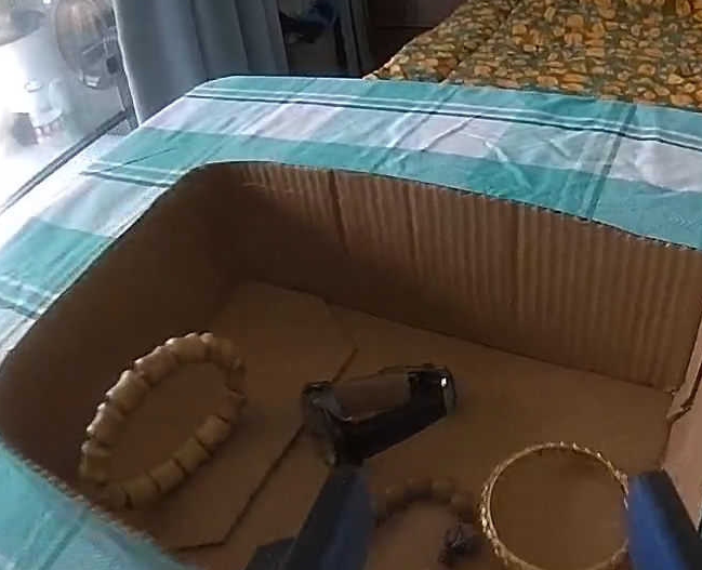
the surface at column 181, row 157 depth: 2.0 ft
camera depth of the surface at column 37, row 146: 9.1 ft
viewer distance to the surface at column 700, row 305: 0.9 ft
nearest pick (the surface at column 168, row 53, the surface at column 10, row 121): the surface at column 168, row 53
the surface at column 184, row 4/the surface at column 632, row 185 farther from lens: the surface at column 184, row 4
